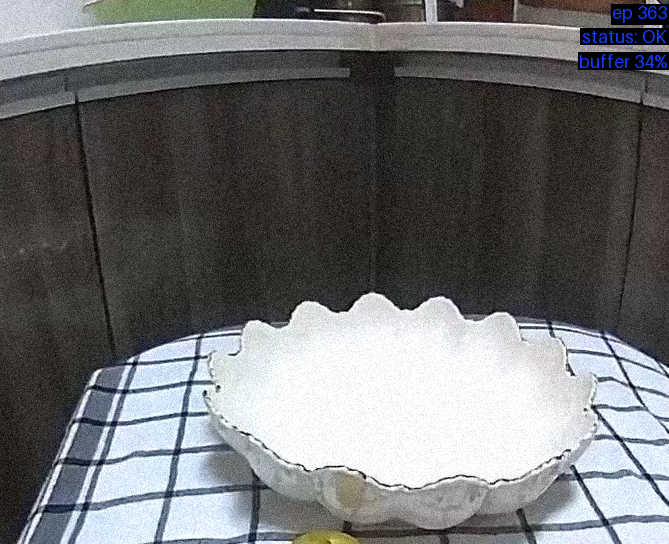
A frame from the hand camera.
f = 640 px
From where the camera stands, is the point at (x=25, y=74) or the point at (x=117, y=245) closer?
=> the point at (x=25, y=74)
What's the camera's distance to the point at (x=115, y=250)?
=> 656 mm
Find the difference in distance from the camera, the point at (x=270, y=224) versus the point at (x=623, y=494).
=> 400 mm
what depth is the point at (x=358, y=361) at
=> 558 mm
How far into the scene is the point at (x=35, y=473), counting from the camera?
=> 620 mm
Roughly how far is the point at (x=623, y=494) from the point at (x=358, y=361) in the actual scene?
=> 251 mm
